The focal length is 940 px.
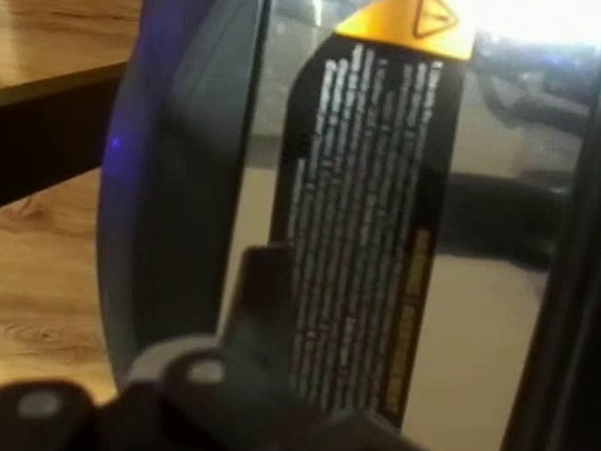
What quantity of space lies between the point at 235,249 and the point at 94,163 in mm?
737

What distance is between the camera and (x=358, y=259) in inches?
7.80

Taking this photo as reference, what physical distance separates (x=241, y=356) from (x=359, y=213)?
2.99 inches

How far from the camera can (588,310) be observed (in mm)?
139

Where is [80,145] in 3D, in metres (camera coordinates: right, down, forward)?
(-0.201, -0.074, 0.882)

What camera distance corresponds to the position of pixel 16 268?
1596 millimetres

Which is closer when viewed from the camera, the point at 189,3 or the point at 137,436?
the point at 137,436

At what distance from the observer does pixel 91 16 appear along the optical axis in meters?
1.41

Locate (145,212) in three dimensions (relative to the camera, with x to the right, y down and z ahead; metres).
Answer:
(-0.035, -0.003, 0.217)

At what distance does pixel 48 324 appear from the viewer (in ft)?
5.29

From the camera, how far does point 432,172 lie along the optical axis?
187 mm

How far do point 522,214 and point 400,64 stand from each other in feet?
0.12

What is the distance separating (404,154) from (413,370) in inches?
1.86

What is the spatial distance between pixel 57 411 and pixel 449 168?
0.331 feet

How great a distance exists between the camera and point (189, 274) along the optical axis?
0.707 ft

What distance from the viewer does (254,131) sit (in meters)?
0.20

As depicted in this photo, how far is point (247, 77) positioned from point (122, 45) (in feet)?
4.13

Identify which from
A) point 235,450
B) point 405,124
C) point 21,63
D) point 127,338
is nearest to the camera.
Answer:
point 235,450

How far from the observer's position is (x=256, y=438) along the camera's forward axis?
10.2cm

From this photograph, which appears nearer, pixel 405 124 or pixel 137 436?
pixel 137 436

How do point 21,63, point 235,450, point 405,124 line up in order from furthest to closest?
point 21,63, point 405,124, point 235,450

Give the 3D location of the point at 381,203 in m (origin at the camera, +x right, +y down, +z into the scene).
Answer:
(0.017, -0.005, 0.193)
